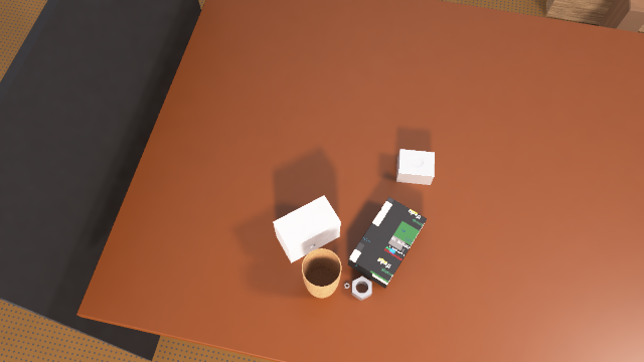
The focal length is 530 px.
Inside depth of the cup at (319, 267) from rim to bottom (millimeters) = 106
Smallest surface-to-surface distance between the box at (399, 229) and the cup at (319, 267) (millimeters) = 30
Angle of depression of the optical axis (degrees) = 65
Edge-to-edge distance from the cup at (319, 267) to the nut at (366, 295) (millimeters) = 28
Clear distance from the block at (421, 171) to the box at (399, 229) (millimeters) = 61
